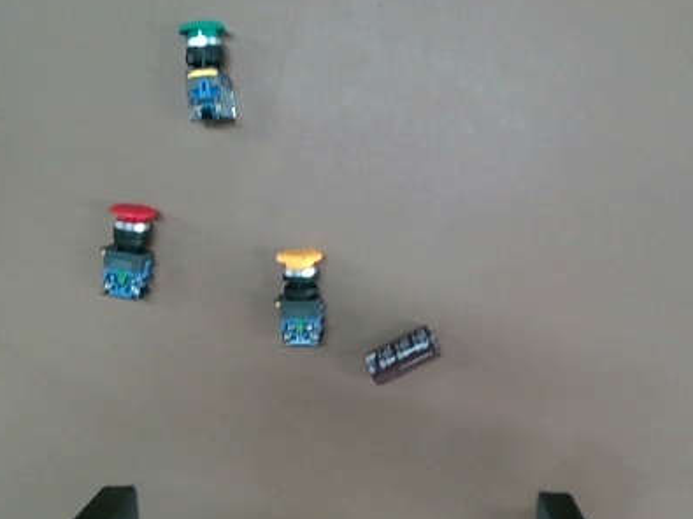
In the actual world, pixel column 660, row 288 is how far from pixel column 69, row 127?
around 20.9 inches

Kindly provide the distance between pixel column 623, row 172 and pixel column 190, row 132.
around 14.6 inches

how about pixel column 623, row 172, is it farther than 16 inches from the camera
yes

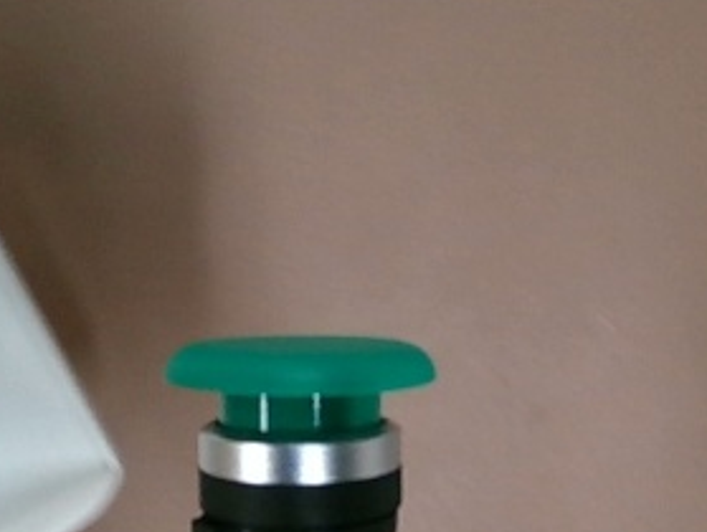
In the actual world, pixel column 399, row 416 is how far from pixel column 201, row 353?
around 9.0 inches

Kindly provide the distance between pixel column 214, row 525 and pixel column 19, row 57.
around 10.0 inches

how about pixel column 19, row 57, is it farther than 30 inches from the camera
no

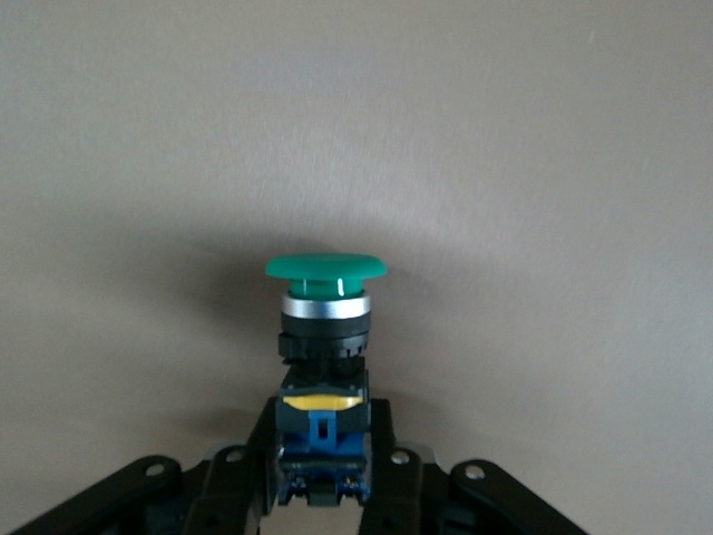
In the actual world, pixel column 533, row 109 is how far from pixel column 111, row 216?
around 6.3 inches

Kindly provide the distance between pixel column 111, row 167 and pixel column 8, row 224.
around 1.6 inches

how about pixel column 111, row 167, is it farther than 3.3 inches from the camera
yes

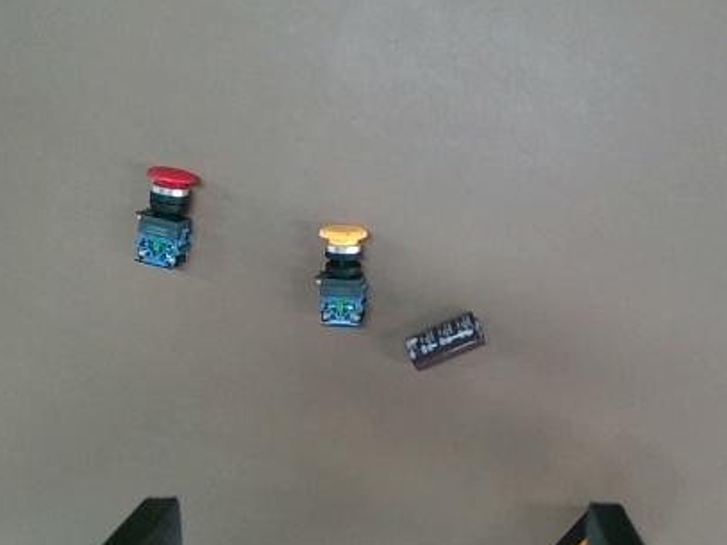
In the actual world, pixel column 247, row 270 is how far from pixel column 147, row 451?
around 7.6 inches

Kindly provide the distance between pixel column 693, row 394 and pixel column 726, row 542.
around 5.7 inches

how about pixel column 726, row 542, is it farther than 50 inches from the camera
no

